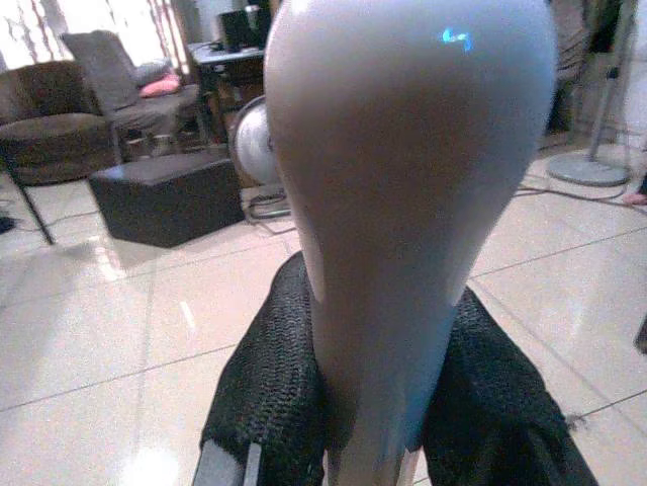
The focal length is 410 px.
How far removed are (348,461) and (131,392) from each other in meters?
1.112

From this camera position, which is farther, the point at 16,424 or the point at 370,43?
the point at 16,424

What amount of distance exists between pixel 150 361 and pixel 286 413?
1.176m

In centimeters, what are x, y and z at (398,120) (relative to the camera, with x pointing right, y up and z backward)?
(0.8, 1.3, -4.4)

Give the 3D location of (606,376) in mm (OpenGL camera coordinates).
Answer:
(635, -301, -931)

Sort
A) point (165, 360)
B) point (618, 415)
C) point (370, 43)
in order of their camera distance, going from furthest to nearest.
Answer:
1. point (165, 360)
2. point (618, 415)
3. point (370, 43)

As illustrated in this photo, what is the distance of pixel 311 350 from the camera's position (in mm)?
60

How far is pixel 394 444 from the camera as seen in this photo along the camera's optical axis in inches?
2.61

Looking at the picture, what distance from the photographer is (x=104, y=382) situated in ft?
3.441

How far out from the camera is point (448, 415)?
61 millimetres

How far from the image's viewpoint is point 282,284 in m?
0.071

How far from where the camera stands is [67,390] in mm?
1039

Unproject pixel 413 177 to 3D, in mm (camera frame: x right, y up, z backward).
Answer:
(10, 7, -46)

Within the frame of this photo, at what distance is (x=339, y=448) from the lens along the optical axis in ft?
0.225

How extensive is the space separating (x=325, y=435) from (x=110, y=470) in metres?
1.012

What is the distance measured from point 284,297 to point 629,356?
3.874ft

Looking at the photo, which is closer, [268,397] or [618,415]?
[268,397]

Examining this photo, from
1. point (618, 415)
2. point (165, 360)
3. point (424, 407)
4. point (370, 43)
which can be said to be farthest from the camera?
point (165, 360)

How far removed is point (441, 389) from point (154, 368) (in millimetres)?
1155

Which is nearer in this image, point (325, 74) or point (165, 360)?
point (325, 74)

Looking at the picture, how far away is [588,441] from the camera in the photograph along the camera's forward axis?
81.5 centimetres

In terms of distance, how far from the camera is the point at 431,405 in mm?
64
